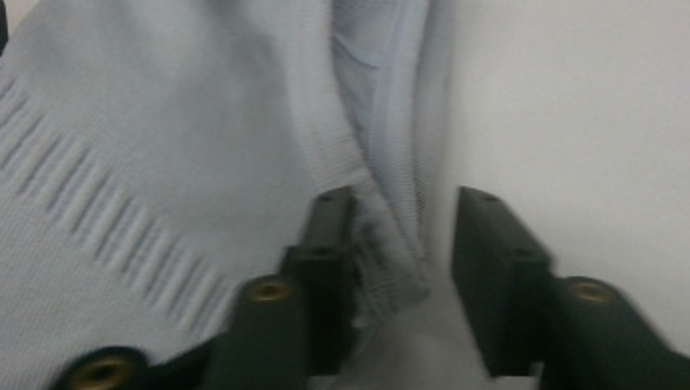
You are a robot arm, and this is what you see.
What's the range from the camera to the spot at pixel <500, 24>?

~19.6 centimetres

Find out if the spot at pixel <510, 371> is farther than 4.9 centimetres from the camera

yes

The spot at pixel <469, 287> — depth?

~9.0 centimetres

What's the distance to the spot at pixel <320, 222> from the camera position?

~8.9 centimetres

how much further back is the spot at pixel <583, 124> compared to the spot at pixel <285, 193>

~2.8 centimetres

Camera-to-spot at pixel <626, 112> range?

~16.3 centimetres

